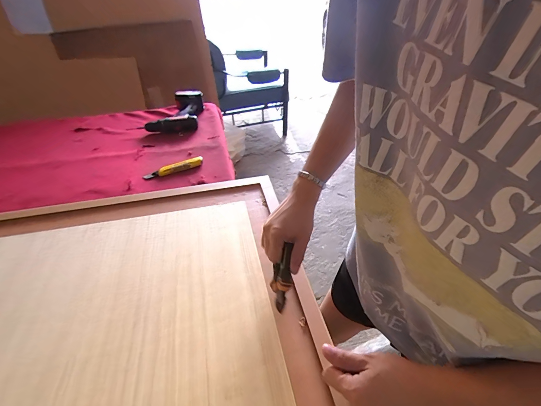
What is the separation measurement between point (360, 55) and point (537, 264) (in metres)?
0.224

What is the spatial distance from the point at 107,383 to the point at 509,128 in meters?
0.536

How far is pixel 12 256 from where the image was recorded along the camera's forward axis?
1.778ft

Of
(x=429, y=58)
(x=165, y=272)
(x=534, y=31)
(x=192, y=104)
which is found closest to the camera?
(x=534, y=31)

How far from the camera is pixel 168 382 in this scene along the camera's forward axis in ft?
1.261

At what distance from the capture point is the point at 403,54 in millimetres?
230

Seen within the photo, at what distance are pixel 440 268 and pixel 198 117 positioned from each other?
0.959 meters

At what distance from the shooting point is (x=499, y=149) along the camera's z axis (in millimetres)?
176

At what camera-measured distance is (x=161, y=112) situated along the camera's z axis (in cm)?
109.0

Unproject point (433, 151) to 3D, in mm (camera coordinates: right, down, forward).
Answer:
(132, -42, 221)

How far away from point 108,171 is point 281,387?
2.335 ft

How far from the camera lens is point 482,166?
0.617ft

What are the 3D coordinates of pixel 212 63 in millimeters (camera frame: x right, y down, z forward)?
(-401, -968, 1886)

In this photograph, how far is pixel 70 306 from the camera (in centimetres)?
47.7

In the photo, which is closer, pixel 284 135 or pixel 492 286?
pixel 492 286

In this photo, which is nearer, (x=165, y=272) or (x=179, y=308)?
(x=179, y=308)

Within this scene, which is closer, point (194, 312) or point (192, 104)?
point (194, 312)

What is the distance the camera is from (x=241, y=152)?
222.0cm

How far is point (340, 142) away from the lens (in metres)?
0.455

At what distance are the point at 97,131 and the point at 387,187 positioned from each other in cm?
106.8

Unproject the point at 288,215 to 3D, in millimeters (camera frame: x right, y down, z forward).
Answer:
(29, 20, 454)

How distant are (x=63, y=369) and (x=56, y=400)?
0.038 metres

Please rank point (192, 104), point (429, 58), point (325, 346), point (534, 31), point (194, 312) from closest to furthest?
point (534, 31)
point (429, 58)
point (325, 346)
point (194, 312)
point (192, 104)
